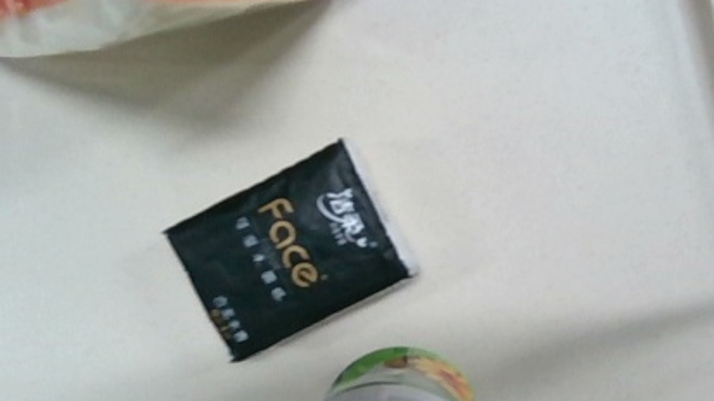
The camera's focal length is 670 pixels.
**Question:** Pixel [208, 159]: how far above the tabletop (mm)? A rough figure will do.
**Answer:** approximately 0 mm

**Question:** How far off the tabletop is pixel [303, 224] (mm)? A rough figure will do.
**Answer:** approximately 31 mm

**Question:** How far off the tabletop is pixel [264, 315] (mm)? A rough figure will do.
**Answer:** approximately 29 mm

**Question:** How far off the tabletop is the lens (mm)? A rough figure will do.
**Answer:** approximately 258 mm

